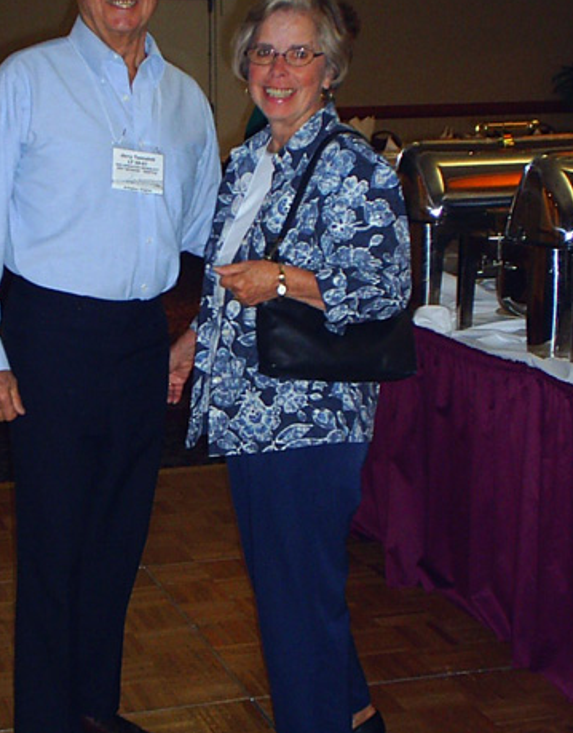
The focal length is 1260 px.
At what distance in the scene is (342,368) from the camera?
1852 mm

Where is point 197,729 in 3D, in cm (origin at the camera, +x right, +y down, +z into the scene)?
(-17, 68, 240)

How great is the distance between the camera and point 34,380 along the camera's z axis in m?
1.98

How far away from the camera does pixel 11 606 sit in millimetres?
3014

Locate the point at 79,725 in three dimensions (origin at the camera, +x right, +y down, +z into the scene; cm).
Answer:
(-35, 60, 214)

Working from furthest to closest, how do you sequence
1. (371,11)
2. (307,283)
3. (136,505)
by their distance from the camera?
(371,11) → (136,505) → (307,283)

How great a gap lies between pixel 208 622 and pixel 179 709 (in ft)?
1.45

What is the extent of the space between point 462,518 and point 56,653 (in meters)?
1.13

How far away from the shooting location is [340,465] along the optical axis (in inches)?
76.0

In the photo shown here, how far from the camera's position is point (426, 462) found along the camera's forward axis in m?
3.04

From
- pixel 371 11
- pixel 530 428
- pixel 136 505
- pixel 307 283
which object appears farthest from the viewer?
pixel 371 11

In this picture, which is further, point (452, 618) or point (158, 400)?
point (452, 618)

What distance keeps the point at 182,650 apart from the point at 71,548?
76cm

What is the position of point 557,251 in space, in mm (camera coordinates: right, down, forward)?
(539, -228, 2508)

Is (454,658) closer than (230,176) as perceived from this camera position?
No

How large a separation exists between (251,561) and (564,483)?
764 mm

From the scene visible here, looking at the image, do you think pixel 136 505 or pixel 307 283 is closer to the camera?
pixel 307 283

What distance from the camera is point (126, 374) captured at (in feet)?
6.71

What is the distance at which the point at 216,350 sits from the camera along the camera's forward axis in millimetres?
1997

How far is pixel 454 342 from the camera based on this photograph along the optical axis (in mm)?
2876

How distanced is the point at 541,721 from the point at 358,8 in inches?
373

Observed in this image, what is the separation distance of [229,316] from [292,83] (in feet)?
1.19

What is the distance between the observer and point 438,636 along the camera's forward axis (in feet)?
9.24
